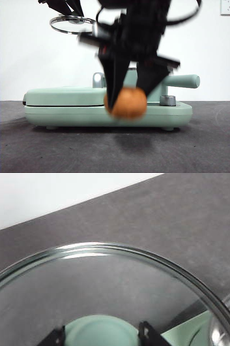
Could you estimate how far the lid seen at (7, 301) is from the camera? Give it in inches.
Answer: 6.3in
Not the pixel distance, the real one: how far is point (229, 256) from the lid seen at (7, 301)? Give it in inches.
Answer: 18.6in
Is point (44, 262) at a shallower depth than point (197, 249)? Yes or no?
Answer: yes
